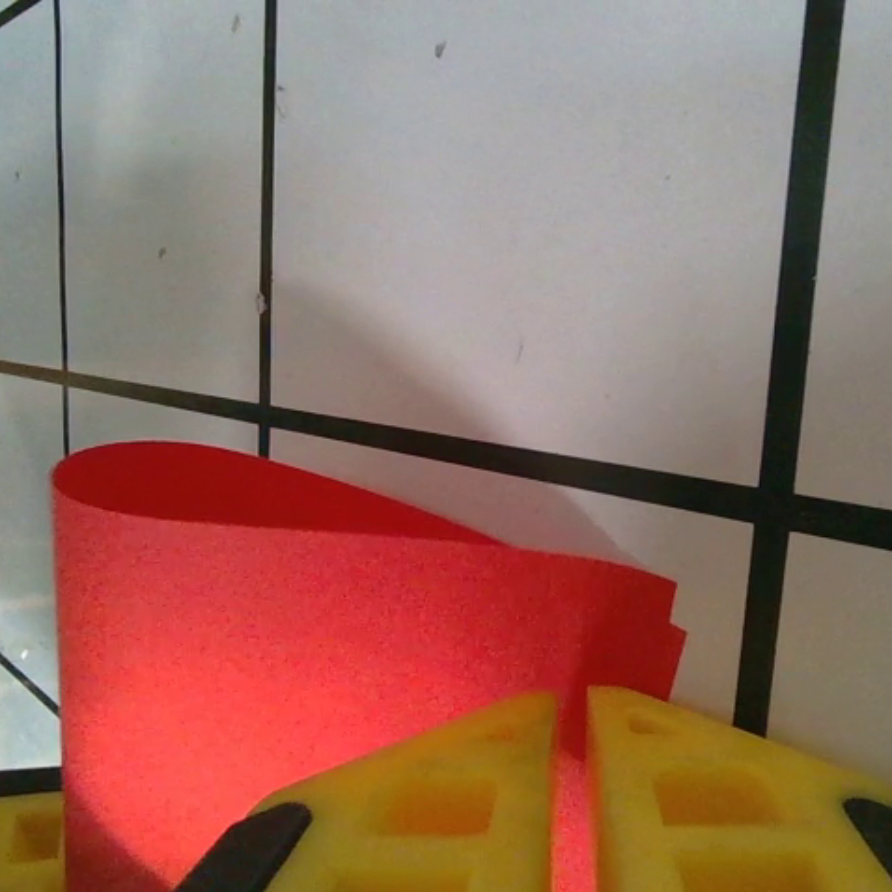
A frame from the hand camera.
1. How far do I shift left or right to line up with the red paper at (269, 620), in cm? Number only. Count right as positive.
-4
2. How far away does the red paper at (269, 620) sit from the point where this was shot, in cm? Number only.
11
